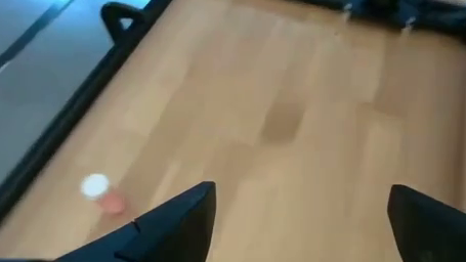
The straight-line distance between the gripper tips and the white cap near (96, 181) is 302 millimeters.
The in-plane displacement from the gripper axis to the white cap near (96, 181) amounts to 194 millimeters to the left and 99 millimeters down.
